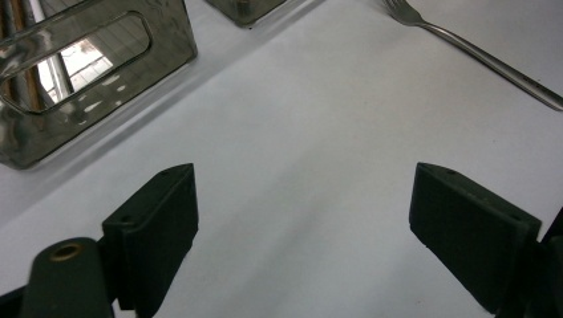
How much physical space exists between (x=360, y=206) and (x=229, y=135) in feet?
0.333

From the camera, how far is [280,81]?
0.740 feet

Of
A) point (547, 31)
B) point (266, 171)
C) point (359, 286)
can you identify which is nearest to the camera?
point (359, 286)

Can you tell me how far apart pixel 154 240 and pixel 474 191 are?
0.271ft

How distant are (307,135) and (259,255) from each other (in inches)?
3.45

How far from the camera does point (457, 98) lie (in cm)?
22.4

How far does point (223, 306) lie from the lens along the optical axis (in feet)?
0.523

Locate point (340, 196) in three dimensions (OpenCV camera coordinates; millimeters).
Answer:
(39, 24, 188)

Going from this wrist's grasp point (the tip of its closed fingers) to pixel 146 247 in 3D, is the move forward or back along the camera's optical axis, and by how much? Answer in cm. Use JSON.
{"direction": "back", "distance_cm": 4.9}

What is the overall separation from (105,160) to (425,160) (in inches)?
8.62

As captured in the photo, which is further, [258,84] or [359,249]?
[258,84]

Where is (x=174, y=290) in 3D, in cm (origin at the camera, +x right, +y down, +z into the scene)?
(-6.0, 7.4, 16.2)

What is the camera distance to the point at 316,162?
7.80 inches

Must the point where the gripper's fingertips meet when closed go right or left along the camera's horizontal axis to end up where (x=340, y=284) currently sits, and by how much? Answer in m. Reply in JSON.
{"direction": "right", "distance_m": 0.025}

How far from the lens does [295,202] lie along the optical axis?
18.6cm

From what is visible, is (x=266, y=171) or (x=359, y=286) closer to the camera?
(x=359, y=286)

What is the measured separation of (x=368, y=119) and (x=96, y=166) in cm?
19.2

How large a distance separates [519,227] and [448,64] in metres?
0.217

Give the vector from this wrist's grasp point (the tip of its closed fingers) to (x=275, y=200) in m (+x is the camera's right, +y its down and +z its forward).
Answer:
(-0.013, 0.019, 0.072)

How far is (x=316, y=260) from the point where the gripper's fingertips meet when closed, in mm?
79

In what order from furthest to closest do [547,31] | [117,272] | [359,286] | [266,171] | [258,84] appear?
[547,31]
[258,84]
[266,171]
[359,286]
[117,272]

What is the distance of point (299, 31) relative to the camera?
24.8 cm

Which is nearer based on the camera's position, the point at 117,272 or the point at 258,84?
the point at 117,272

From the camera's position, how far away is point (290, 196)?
18.7 centimetres

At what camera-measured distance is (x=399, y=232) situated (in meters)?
0.180

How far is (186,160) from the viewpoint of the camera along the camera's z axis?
0.195 m

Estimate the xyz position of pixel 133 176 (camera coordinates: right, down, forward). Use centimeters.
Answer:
(-9.7, 1.2, 18.9)
